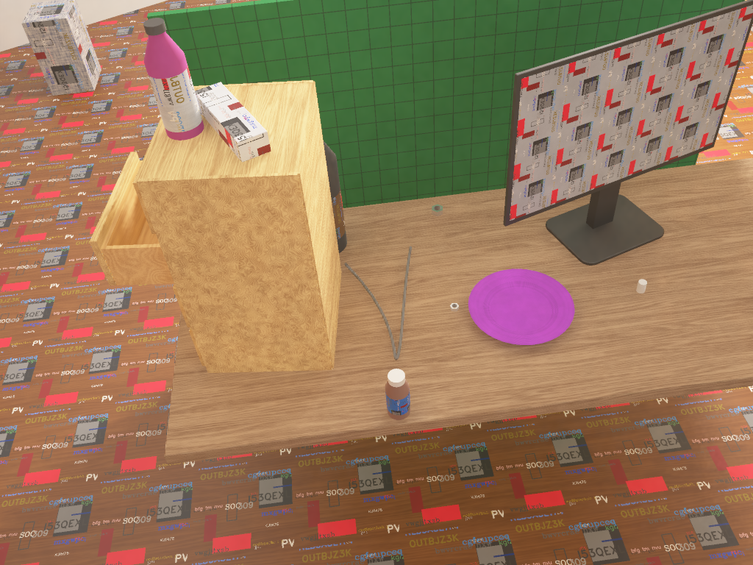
1. Can you see whether the bottle located at (397, 395) or the spot at pixel (107, 90) is farther from the camera?
spot at pixel (107, 90)
2. closest to cam between the spot at pixel (67, 87) and the monitor located at (618, 126)?
monitor located at (618, 126)
3. Not the pixel distance, the real one: how far is the monitor located at (618, 126) from the bottle located at (397, 395) (m)? Leave out the unit.
0.69
4. Work out how far the spot at pixel (313, 343) is from the spot at pixel (107, 90). Give it in m. Leave out the unit.
2.85
5. I'm trying to tell which is farther from the camera, the spot at pixel (338, 543) or the spot at pixel (313, 343).
spot at pixel (338, 543)
6. Please report the distance between the lens and the spot at pixel (338, 313). Give it in m. Leave out the unit.
1.49
